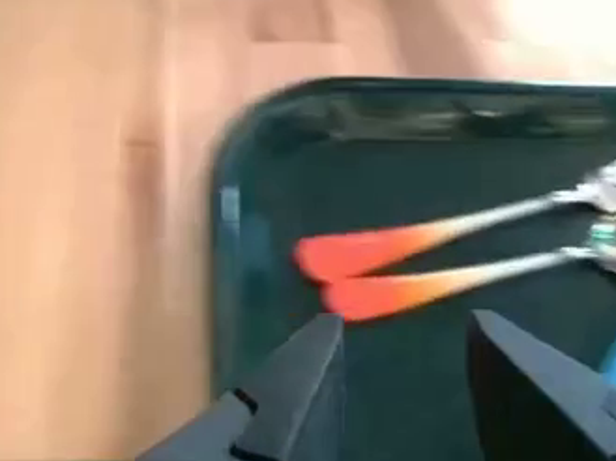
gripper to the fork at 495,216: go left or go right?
right
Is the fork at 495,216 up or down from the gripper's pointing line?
down
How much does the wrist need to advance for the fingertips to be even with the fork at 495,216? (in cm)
approximately 15.8 cm
